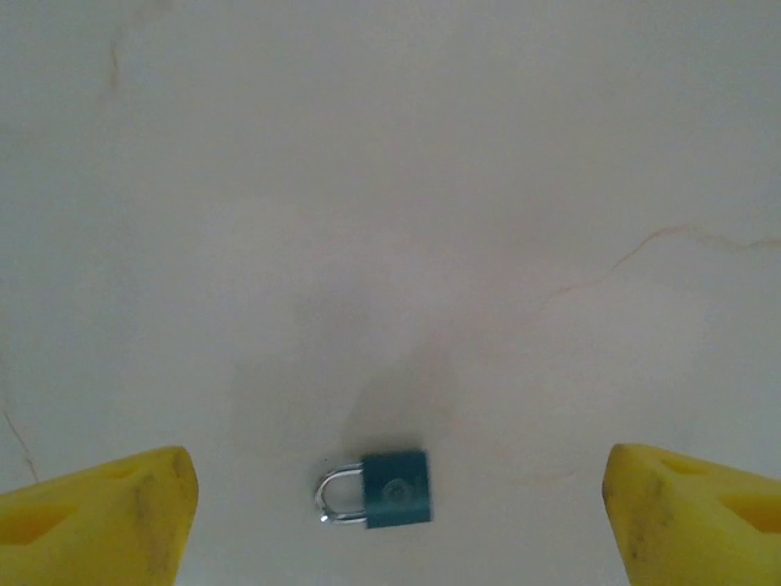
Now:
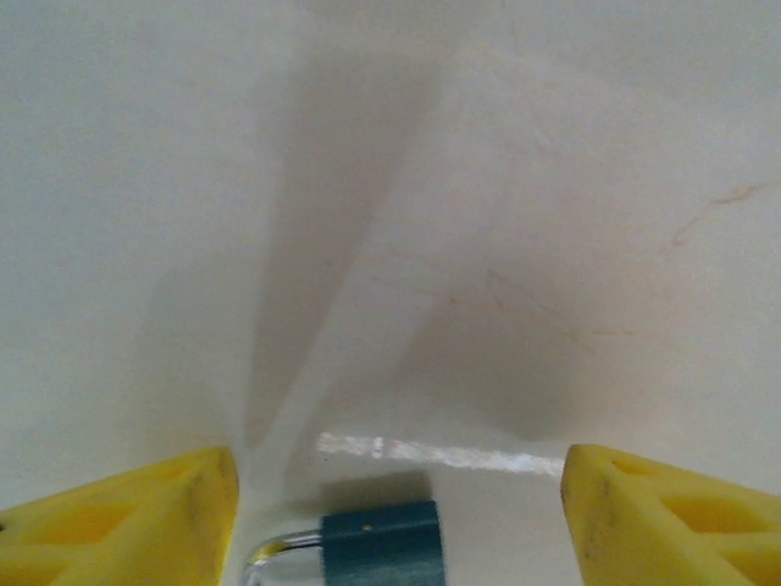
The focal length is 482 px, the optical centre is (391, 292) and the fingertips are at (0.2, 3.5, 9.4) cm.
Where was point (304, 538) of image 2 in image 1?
[353, 465]
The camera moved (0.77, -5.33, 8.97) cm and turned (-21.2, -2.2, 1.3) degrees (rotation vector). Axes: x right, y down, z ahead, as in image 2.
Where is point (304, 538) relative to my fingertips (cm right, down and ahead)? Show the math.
Match in image 1: (353, 465)
Lens distortion: small
Without the rotation = (353, 465) rotated by (21.2, 2.2, -1.3) degrees = (375, 280)
Disparity in y = 280 − 538 = -258 px
Pixels from centre = 280 − 292 = -12 px
Depth = (focal length × move down − pixels from centre × move ahead) / disparity = (482 × (-5.33) − (-12) × 8.97) / (-258) = (-2569.06 − (-107.64)) / (-258) = -2461.42 / (-258) = 9.5 cm
Right of the camera = (x − centre x) × depth / focal length = (304 − 391) × 9.5 / 482 = -1.7 cm
Down from the camera = (y − centre y) × depth / focal length = (538 − 292) × 9.5 / 482 = 4.8 cm
Offset = (right, down, depth) − fingertips = (-1.7, 4.8, 9.5) − (0.2, 3.5, 9.4) = (-1.9, 1.3, 0.1) cm
Between the fingers? maybe
